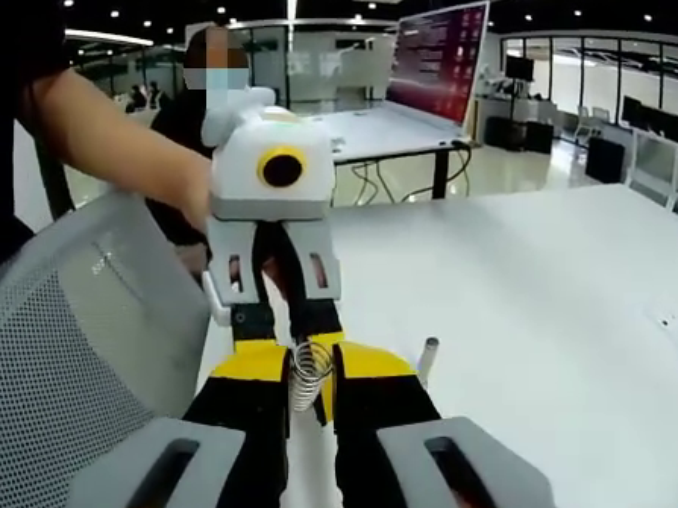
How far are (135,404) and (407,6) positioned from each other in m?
6.146

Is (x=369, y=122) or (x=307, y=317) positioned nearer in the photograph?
(x=307, y=317)

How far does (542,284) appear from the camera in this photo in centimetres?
39.1

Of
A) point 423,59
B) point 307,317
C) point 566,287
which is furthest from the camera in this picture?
point 423,59

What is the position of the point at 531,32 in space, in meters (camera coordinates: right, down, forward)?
(3.939, -3.999, 4.309)

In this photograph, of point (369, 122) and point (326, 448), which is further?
point (369, 122)

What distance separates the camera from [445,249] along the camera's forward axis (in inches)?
18.96

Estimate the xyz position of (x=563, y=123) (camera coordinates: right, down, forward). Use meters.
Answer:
(4.162, -2.116, 4.450)

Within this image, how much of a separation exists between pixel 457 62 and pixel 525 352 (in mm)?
458

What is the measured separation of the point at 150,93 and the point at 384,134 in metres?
5.723

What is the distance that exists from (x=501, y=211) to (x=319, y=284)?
538mm

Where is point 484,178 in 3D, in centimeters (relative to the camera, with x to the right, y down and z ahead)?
(164.5, -78.6, 328.0)

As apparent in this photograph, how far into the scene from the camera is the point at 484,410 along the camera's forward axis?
0.242 metres

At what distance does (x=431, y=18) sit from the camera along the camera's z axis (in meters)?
0.512

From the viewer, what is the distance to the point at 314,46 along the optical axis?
4816mm

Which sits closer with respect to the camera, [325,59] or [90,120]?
[90,120]

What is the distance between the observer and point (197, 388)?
0.833 feet

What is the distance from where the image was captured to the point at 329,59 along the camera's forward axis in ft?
16.144

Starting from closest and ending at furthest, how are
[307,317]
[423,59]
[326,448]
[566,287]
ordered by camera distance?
1. [307,317]
2. [326,448]
3. [566,287]
4. [423,59]

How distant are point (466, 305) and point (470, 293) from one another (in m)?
0.028

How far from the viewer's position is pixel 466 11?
408 millimetres

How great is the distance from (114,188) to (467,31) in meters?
0.567

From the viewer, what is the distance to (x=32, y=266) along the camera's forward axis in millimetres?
159
